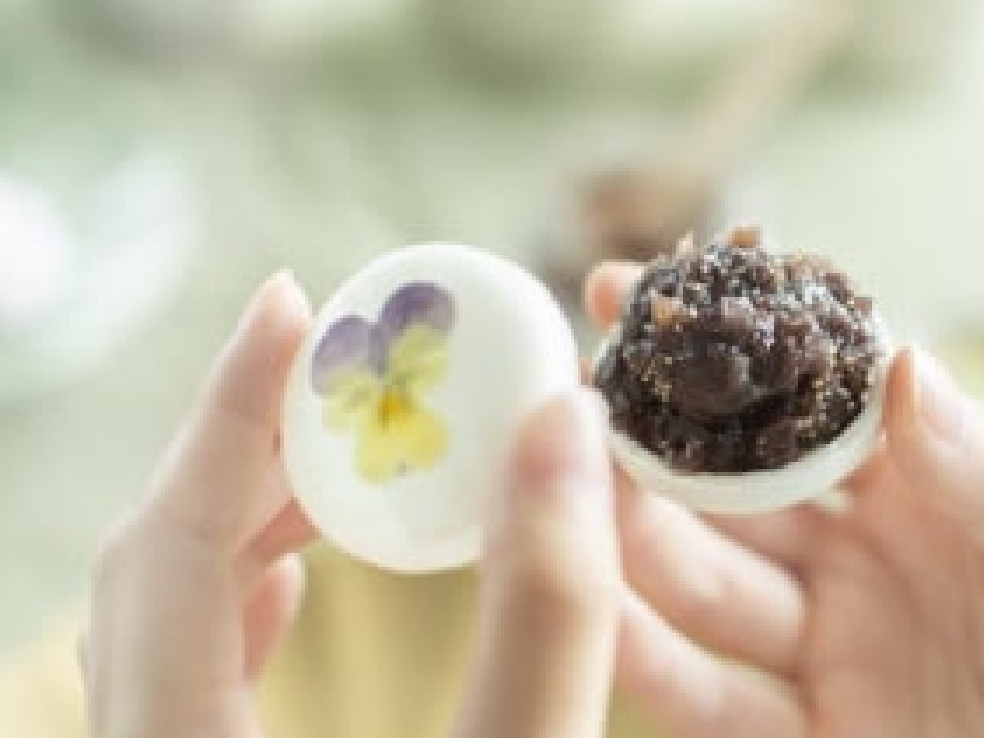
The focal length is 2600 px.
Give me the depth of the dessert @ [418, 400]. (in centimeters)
Somewhere near 37.8 centimeters.
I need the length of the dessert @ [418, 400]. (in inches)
My estimate is 1.9 inches.
